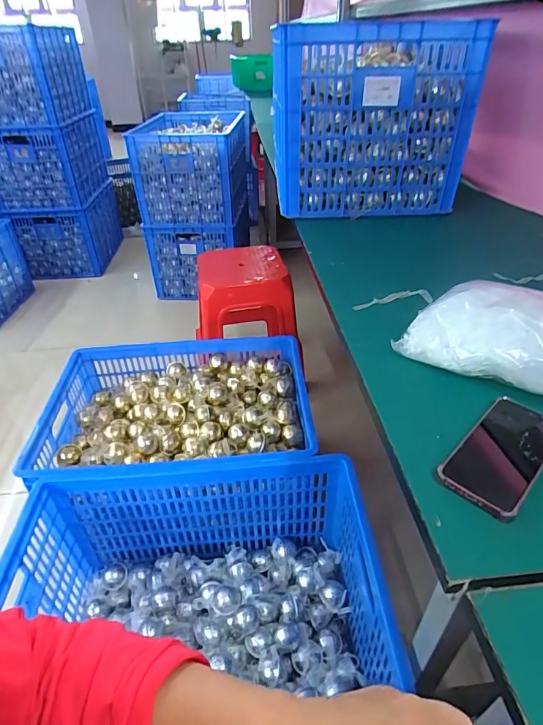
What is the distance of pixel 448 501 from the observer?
1.438 feet

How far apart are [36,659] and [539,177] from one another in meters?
1.847

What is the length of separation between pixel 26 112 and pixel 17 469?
2189 millimetres

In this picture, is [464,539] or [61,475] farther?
[61,475]

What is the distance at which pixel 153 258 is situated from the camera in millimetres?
2409

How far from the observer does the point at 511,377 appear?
21.94 inches

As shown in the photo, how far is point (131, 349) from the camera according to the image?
4.339ft

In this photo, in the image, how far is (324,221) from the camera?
4.010ft

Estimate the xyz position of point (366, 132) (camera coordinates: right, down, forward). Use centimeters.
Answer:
(24.9, -60.2, 112.5)

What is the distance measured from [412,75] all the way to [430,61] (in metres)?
0.050

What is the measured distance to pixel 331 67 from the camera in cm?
104.3

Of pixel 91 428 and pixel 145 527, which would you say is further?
pixel 91 428

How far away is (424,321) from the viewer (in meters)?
0.641

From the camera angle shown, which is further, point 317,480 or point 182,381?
point 182,381

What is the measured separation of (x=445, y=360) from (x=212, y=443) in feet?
2.099

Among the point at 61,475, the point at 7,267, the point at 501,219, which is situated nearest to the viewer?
the point at 61,475

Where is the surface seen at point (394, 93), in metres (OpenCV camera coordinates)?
(0.312, -0.683, 1.090)

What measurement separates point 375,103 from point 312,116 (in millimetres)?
165

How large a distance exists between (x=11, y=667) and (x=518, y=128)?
179.6 centimetres

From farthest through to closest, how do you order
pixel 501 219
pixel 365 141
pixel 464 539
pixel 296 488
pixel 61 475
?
pixel 501 219 > pixel 365 141 > pixel 296 488 > pixel 61 475 > pixel 464 539

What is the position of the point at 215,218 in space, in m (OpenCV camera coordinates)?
(-0.292, -0.750, 2.235)

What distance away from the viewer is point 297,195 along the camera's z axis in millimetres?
1166

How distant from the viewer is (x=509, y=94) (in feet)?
4.486
